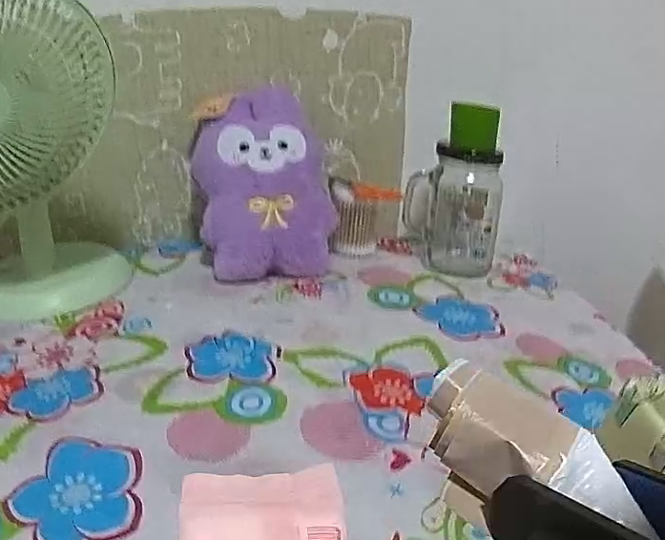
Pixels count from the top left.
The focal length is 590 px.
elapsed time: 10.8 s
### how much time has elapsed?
10.8 seconds have elapsed.

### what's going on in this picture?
a purple plush toy, a green fan, a glass mug-style jar and a few other items sit on a flowered tablecloth, with part of a gripper showing at the lower right.

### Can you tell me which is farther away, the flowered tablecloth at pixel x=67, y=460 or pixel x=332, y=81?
pixel x=332, y=81

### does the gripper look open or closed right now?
can't tell from this view

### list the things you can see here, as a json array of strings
["purple plush toy", "light green fan", "glass jar with handle", "tub of cotton swabs", "flowered tablecloth", "pink item", "tan wrapped object"]

